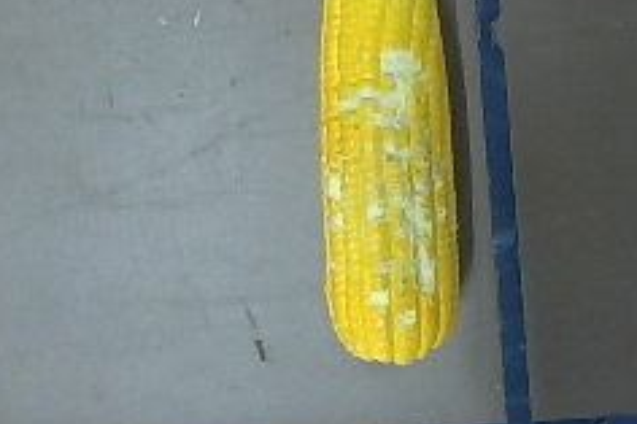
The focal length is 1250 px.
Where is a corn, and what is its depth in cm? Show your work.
Location: (390, 203)
Edges: (321, 116), (448, 110)
Apparent span = √((448 − 321)² + (116 − 110)²) = 127 px
Actual span ≈ 4.5 cm
Depth = focal length × actual span / apparent span = 1250 × 4.5 / 127 = 44.3 cm
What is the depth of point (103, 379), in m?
0.505
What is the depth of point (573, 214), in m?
0.490
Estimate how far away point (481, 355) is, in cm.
49.9
